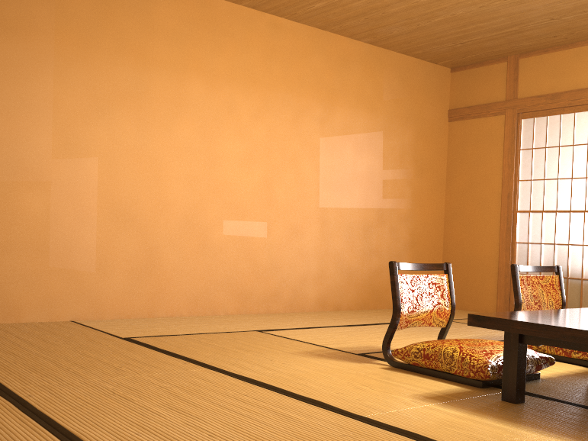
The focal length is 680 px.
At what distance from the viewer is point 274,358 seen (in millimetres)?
3577

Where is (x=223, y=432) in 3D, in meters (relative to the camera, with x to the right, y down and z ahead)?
(-0.23, 0.69, 2.17)

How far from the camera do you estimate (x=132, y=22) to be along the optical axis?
16.0 ft

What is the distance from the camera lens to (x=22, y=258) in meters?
4.41

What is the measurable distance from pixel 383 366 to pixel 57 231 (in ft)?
7.93

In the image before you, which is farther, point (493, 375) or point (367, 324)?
point (367, 324)

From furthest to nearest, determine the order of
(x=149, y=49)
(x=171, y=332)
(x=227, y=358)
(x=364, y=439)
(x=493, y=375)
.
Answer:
(x=149, y=49) → (x=171, y=332) → (x=227, y=358) → (x=493, y=375) → (x=364, y=439)

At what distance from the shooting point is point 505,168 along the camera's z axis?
6561 millimetres

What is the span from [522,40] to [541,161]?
4.18 m

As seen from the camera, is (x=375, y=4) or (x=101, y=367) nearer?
(x=101, y=367)

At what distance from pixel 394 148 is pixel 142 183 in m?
2.72

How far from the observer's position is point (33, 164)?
445 cm

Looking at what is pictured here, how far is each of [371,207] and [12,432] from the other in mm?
4722

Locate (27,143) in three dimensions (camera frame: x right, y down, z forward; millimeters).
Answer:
(-1756, -509, 4422)

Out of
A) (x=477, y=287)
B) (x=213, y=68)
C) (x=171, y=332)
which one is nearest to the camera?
(x=171, y=332)

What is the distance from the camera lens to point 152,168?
4993 millimetres

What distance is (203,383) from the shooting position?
2.89m

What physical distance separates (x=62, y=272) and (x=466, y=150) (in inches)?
166

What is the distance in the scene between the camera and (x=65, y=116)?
4588mm

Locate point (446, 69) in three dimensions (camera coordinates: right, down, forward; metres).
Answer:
(1.59, -1.58, 7.11)

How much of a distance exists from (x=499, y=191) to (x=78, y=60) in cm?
407

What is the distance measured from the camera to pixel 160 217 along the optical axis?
5.04m

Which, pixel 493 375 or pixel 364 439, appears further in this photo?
pixel 493 375
